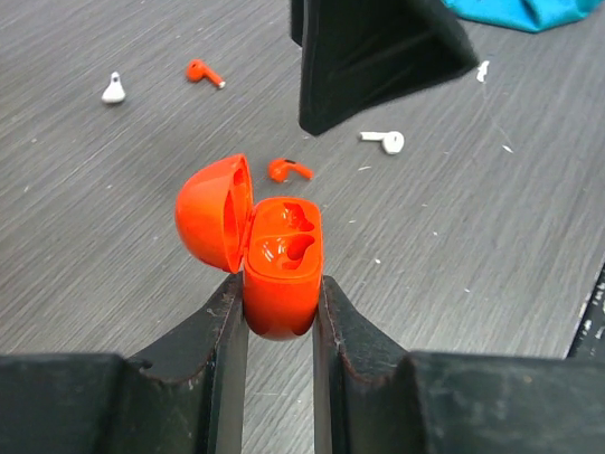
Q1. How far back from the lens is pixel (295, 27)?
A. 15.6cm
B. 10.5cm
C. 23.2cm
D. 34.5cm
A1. C.

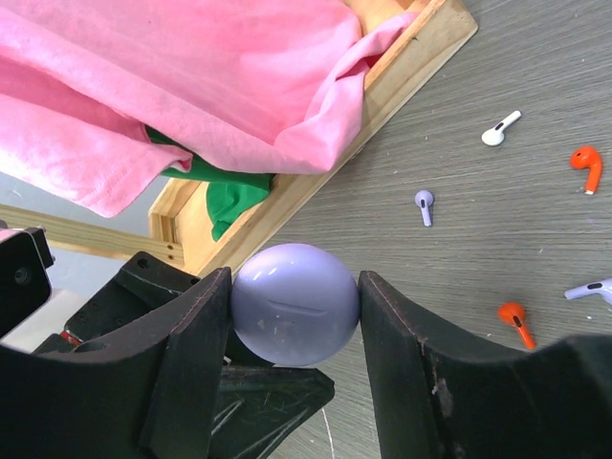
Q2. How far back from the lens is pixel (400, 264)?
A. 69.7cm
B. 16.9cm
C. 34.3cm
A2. C.

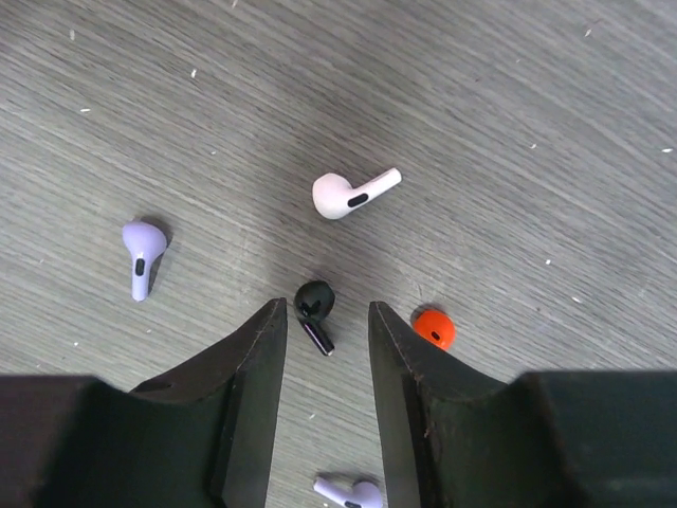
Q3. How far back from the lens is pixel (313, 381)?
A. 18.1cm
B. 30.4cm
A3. A.

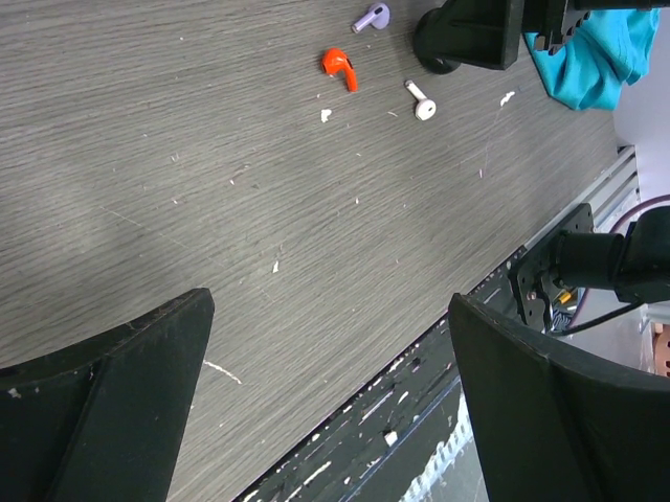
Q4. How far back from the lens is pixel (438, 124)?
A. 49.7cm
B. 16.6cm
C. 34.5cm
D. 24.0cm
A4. C.

